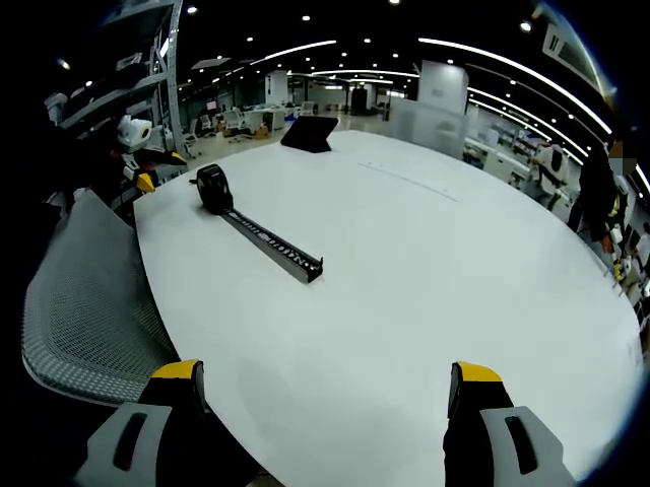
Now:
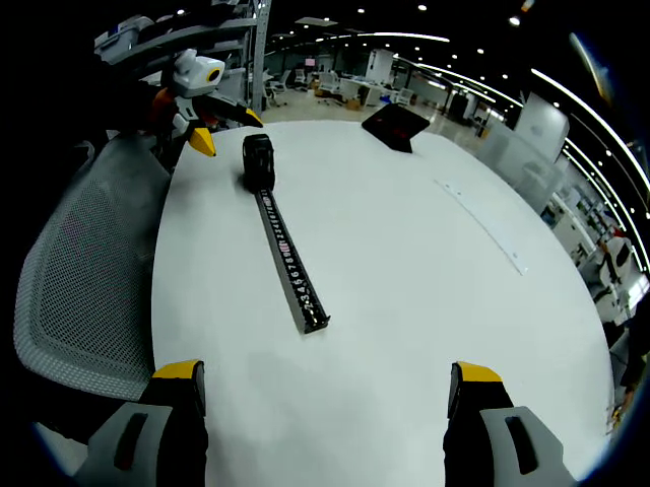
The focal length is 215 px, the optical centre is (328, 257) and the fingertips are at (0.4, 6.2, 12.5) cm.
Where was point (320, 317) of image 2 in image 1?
[314, 265]
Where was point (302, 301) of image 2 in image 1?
[296, 261]
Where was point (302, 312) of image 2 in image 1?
[300, 267]
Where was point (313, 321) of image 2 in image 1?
[311, 269]
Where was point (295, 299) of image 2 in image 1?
[289, 264]
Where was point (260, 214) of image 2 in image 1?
[231, 225]
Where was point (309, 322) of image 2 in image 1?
[308, 271]
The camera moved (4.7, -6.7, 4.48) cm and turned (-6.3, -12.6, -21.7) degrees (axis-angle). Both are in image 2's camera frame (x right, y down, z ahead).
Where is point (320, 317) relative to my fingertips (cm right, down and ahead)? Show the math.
Same point in image 1: (314, 265)
Lens distortion: small
Corrected for the turn = (314, 265) rotated by (6.3, 12.6, 21.7) degrees = (363, 245)
Disparity in y = 245 - 317 = -72 px
Pixels from centre = 245 - 257 = -12 px
Depth = (focal length * move down - pixels from centre * move ahead) / disparity = (215 * (-6.7) - (-12) * 4.48) / (-72) = (-1440.5 - (-53.76)) / (-72) = -1386.74 / (-72) = 19.3 cm
Right of the camera = (x - centre x) * depth / focal length = (320 - 328) * 19.3 / 215 = -0.7 cm
Down from the camera = (y - centre y) * depth / focal length = (317 - 257) * 19.3 / 215 = 5.4 cm
From the fingertips = (right, down, depth) - fingertips = (-0.7, 5.4, 19.3) - (0.4, 6.2, 12.5) = (-1.1, -0.8, 6.8) cm
If I closed now, would that point be between the fingertips? no
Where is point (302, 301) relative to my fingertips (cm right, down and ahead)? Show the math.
Same point in image 1: (296, 261)
Lens distortion: small
Corrected for the turn = (296, 261) rotated by (6.3, 12.6, 21.7) degrees = (348, 235)
Disparity in y = 235 - 301 = -66 px
Pixels from centre = 235 - 257 = -22 px
Depth = (focal length * move down - pixels from centre * move ahead) / disparity = (215 * (-6.7) - (-22) * 4.48) / (-66) = (-1440.5 - (-98.56)) / (-66) = -1341.94 / (-66) = 20.3 cm
Right of the camera ~ -2.5 cm
Down from the camera ~ 4.3 cm
From the fingertips = (right, down, depth) - fingertips = (-2.5, 4.3, 20.3) - (0.4, 6.2, 12.5) = (-2.9, -1.9, 7.8) cm
If I closed now, would that point be between the fingertips? no
